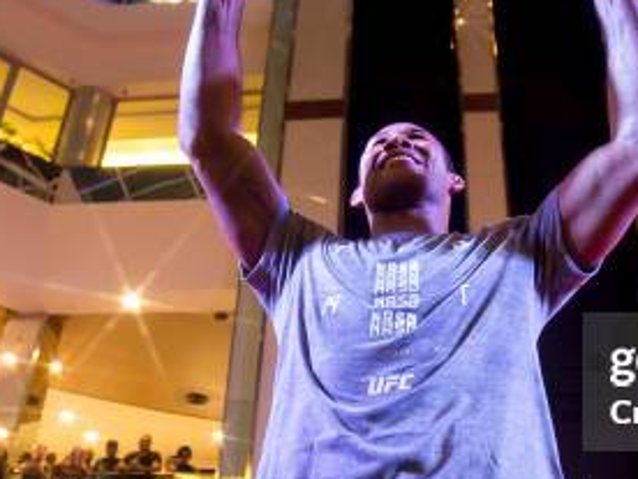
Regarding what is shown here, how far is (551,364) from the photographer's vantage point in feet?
32.2

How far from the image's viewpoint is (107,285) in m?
17.4

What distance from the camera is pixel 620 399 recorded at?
1033 centimetres

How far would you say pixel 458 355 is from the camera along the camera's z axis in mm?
1922

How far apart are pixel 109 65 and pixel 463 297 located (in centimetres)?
1963

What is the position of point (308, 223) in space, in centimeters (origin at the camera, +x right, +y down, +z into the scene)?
(-2, -4, 248)

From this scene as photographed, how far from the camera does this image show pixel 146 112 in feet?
69.1

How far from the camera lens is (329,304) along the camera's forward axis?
7.04 ft

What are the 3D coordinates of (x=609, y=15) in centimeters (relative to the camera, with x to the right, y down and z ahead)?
(65, -50, 225)

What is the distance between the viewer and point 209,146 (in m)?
2.30

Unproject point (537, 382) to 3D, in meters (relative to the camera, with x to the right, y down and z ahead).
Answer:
(0.42, 0.28, 1.99)

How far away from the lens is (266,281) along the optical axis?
238cm

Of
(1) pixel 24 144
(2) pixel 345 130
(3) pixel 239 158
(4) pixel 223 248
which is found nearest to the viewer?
(3) pixel 239 158

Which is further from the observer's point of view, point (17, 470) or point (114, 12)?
point (114, 12)

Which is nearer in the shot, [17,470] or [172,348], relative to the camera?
[17,470]

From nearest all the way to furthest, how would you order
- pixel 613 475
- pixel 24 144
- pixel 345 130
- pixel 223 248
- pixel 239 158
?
pixel 239 158 < pixel 613 475 < pixel 345 130 < pixel 223 248 < pixel 24 144

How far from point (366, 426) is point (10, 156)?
17580 mm

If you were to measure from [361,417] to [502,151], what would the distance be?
10704mm

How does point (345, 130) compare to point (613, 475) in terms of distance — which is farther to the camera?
point (345, 130)

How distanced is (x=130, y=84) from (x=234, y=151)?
19.1m

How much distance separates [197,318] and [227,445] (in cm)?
754

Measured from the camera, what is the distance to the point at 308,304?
2.20 metres

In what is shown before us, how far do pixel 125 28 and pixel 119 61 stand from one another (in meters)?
0.65
